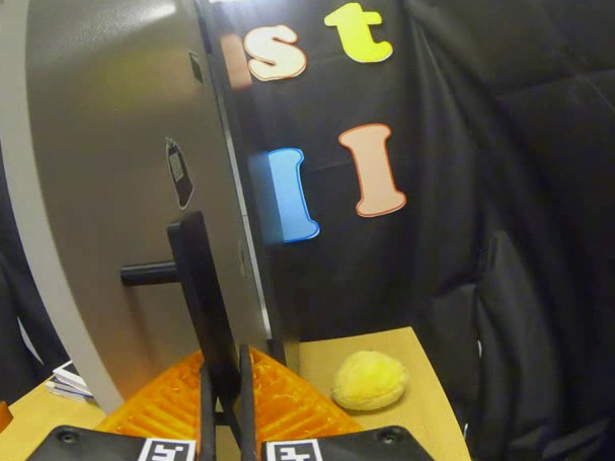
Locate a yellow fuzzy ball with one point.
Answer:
[370, 380]

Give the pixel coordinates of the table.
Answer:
[390,419]

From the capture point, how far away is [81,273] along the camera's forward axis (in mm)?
86

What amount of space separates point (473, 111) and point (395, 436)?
3.215 ft

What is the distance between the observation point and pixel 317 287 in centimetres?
103.4

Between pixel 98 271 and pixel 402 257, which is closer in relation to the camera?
pixel 98 271

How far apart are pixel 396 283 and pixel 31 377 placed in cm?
140.9

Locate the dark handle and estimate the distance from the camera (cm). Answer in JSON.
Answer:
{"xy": [200, 298], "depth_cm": 10.4}

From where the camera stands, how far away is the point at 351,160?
98.5 cm

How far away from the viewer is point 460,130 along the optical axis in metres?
0.91

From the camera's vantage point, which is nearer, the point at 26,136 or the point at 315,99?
the point at 26,136

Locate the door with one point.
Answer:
(117, 176)

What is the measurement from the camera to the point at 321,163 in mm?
967

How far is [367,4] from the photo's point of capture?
89.5 cm

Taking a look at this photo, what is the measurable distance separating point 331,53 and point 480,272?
0.93m

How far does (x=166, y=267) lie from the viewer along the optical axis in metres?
0.11

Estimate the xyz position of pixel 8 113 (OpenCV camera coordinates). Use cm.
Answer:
(-9.0, -4.2, 6.2)

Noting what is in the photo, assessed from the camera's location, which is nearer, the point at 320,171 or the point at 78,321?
the point at 78,321

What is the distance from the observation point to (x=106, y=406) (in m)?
0.09

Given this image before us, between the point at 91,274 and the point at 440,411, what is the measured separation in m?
0.75

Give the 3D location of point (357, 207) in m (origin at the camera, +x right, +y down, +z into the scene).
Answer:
(0.158, -0.081, 1.012)
